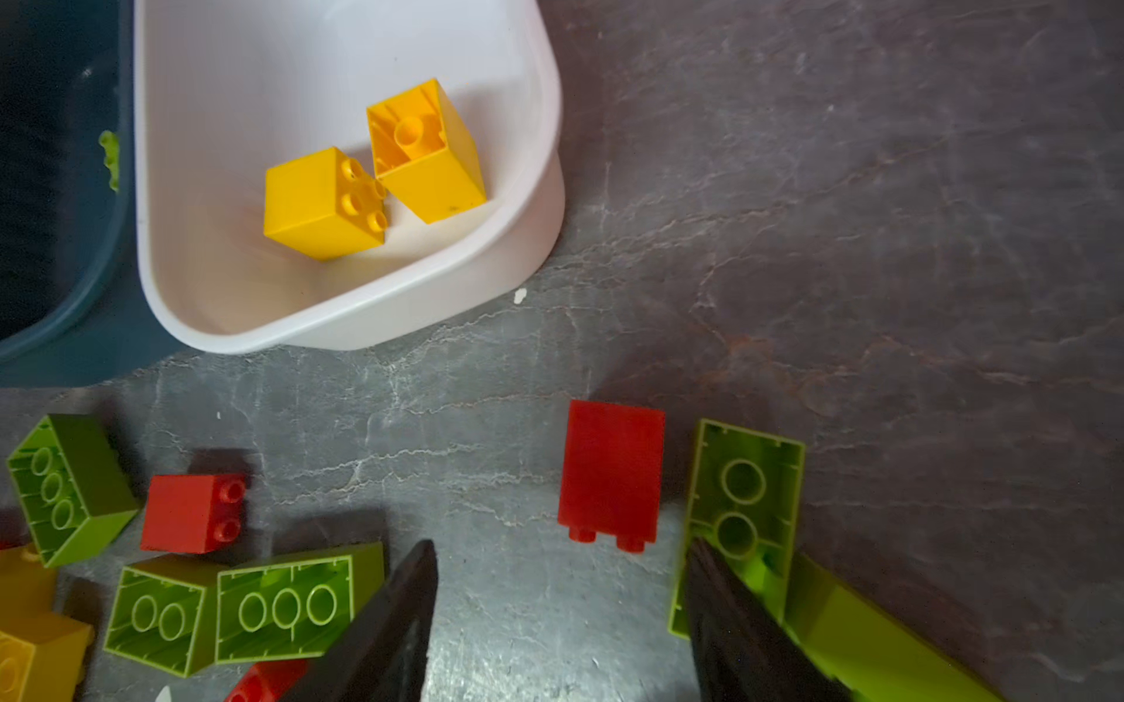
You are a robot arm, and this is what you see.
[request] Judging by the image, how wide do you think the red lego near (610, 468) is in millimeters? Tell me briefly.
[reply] The red lego near (610, 468): about 32 millimeters.
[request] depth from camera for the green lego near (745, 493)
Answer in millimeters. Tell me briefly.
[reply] Roughly 129 millimeters from the viewpoint.
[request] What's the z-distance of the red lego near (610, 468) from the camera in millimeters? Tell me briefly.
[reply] About 129 millimeters.
